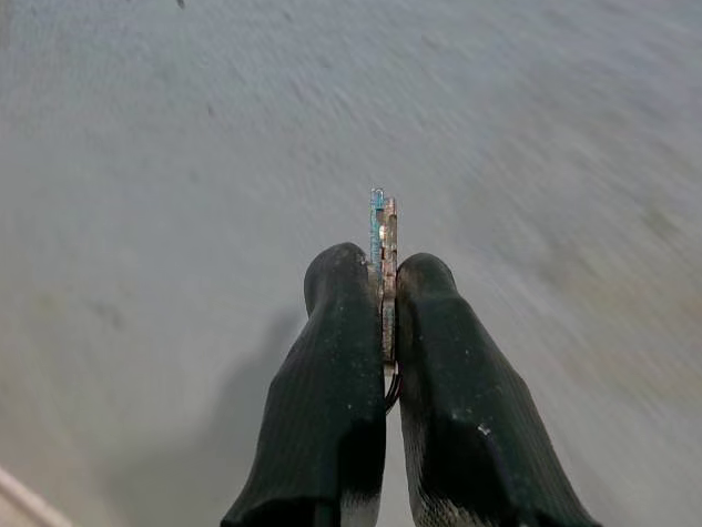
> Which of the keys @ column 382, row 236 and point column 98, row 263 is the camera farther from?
Point column 98, row 263.
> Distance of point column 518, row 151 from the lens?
11.8 cm.
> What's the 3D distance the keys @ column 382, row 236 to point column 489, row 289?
5.3 cm.
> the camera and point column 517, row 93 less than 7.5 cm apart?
No.
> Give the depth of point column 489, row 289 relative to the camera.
14.1 cm.
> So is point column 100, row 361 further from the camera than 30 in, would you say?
No.
